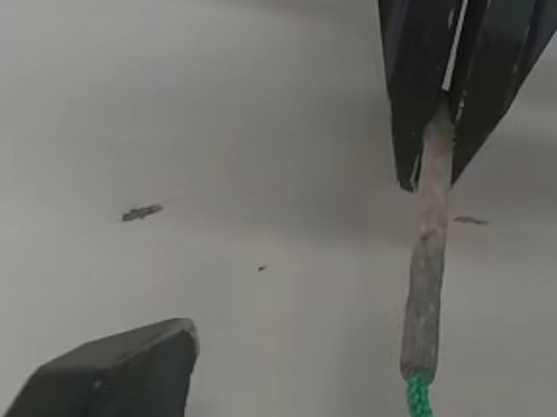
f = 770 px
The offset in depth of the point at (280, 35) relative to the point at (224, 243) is 3 centimetres.
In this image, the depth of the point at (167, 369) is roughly 9 centimetres.
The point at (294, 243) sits 14 centimetres from the camera.
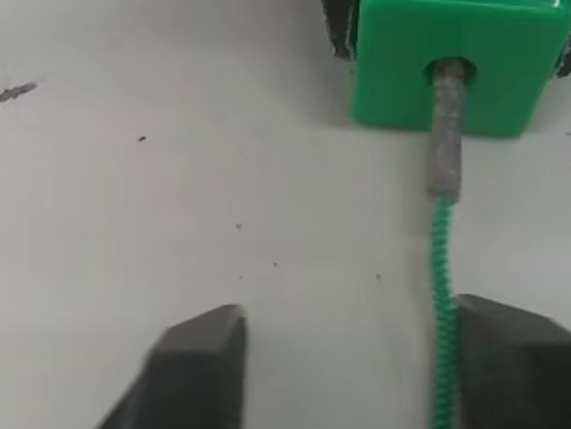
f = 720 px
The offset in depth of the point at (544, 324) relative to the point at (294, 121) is -3 centimetres.
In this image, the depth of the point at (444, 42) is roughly 10 centimetres.
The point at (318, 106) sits 12 centimetres from the camera.
